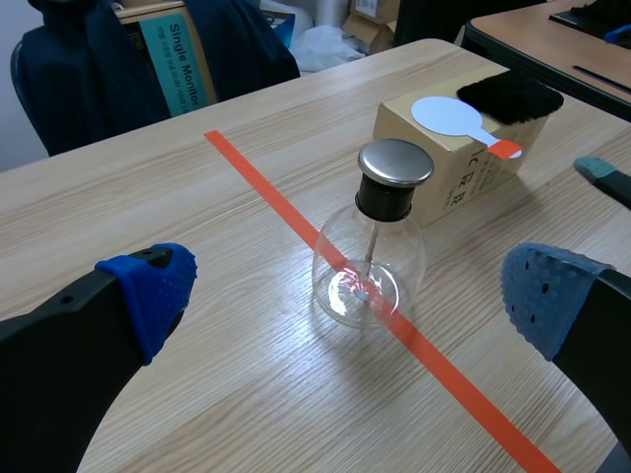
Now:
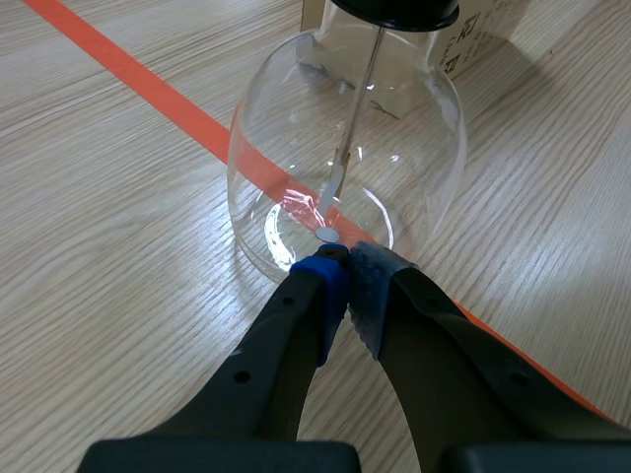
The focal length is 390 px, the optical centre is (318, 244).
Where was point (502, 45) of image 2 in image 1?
[508, 179]
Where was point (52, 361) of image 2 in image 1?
[223, 337]
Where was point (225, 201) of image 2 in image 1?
[310, 271]
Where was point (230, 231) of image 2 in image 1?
[310, 287]
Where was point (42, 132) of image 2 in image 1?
[222, 224]
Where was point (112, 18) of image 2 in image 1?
[260, 156]
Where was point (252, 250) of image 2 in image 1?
[321, 299]
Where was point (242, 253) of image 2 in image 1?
[315, 300]
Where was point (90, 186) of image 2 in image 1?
[243, 255]
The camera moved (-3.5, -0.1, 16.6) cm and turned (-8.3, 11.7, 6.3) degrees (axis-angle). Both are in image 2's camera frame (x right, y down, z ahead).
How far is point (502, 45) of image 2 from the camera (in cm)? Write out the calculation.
In image 1: (508, 179)
Lens distortion: small
Corrected for the turn = (508, 179) rotated by (8.3, -11.7, -6.3) degrees = (412, 110)
Shift in x = 412 − 502 = -90 px
Pixels from centre = 412 − 318 = 94 px
Depth = (focal length × move right − pixels from centre × move ahead) / shift = (390 × (-3.5) − 94 × 16.6) / (-90) = (-1365 − 1560.4) / (-90) = -2925.4 / (-90) = 32.5 cm
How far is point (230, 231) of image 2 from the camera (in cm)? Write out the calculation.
In image 1: (310, 287)
Lens distortion: small
Corrected for the turn = (310, 287) rotated by (8.3, -11.7, -6.3) degrees = (231, 236)
Shift in y = 236 − 231 = 5 px, too small to triangulate
Estimated depth ≈ 19.4 cm
